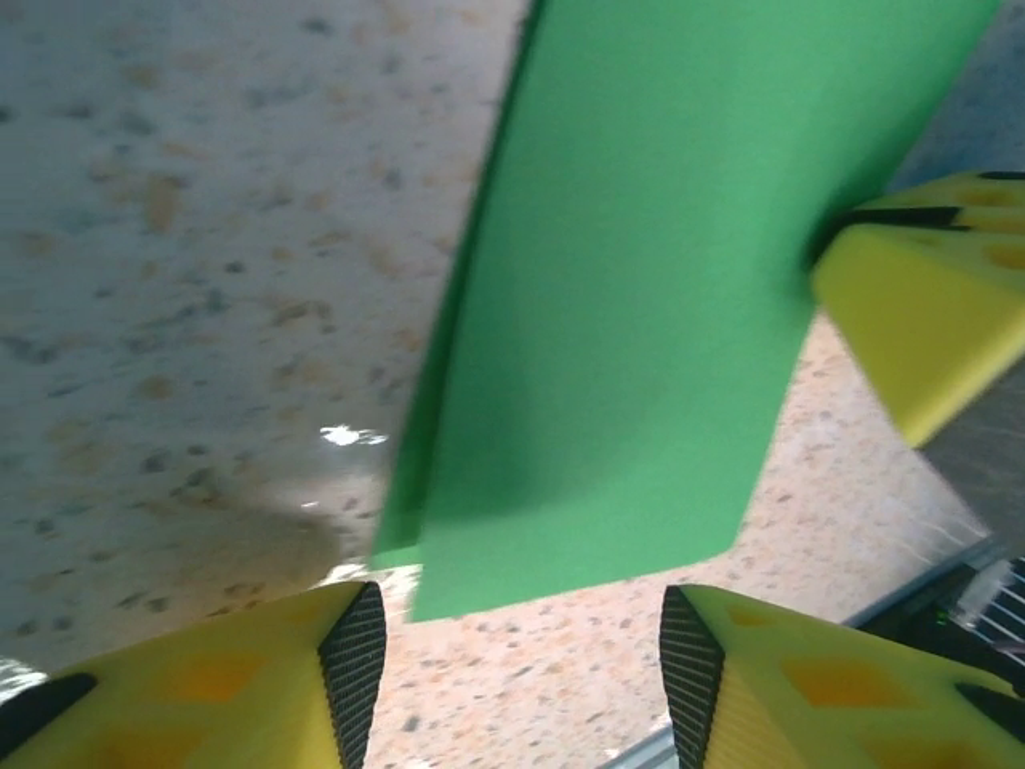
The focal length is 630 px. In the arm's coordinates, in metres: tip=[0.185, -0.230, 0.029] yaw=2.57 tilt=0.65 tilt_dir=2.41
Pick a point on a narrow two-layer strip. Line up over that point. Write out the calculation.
Narrow two-layer strip: at (641, 289)
Going straight down, the gripper lands at: (450, 533)
Gap right in the image ≈ 0.039 m
Gap up in the image ≈ 0.035 m
Image right, in the arm's axes = (cos(yaw), sin(yaw)) = (cos(2.57), sin(2.57)) = (-0.841, 0.541)
Image up, in the arm's axes = (-sin(yaw), cos(yaw)) = (-0.541, -0.841)
Move = gap right × image right + gap up × image up = 0.039 × (-0.841, 0.541) + 0.035 × (-0.541, -0.841) = (-0.052, -0.008) m
Goal = tip + move = (0.185, -0.230) + (-0.052, -0.008) = (0.133, -0.238) m
Distance to move = √((-0.052)² + (-0.008)²) = 0.053 m
Lined up already (within 0.02 m)? 0.053 ≥ 0.02, so no
